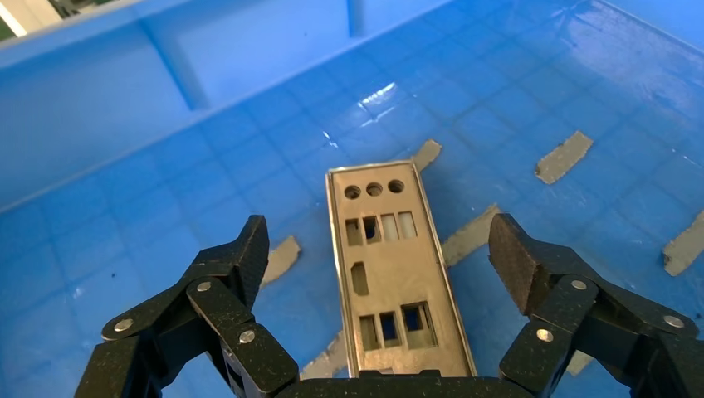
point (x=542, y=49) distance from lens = 27 cm
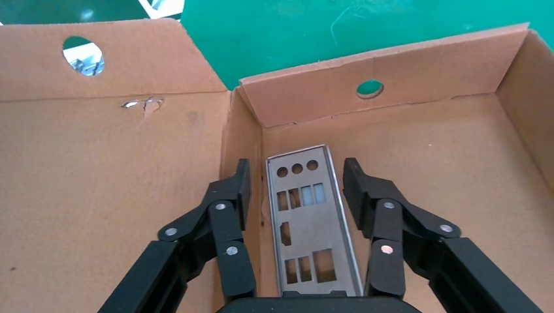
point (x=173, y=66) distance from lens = 18 cm
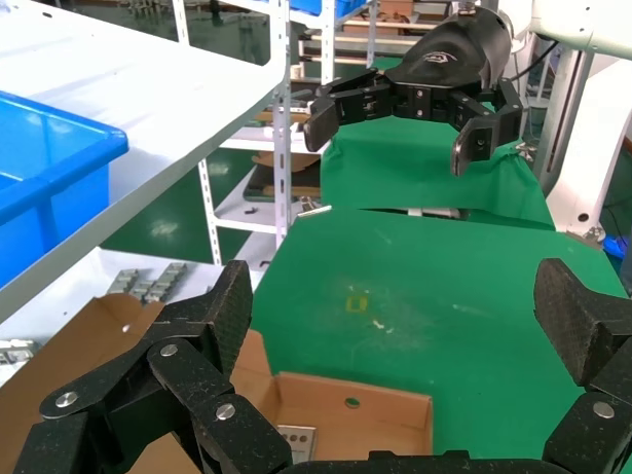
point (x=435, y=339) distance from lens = 61 cm
